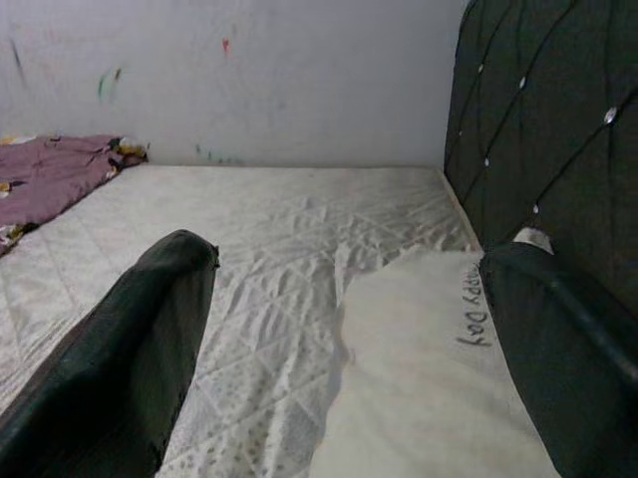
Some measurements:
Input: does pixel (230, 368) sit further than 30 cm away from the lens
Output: Yes.
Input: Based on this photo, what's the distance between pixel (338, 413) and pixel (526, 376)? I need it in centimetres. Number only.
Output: 36.8
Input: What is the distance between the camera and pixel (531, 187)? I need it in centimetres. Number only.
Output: 66.3
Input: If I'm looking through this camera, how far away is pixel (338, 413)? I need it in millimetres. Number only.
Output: 418
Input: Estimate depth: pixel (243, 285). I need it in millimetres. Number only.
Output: 819
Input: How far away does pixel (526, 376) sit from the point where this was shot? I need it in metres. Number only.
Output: 0.084
